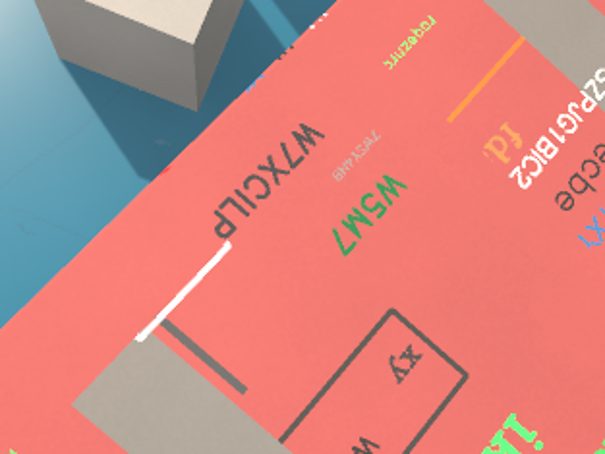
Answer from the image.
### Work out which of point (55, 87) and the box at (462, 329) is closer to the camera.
box at (462, 329)

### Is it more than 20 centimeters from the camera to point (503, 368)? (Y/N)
N

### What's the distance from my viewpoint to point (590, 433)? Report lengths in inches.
5.1

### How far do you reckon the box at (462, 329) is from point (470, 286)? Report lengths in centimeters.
0.8

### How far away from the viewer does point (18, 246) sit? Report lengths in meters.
0.196

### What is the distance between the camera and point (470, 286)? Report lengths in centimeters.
13.4

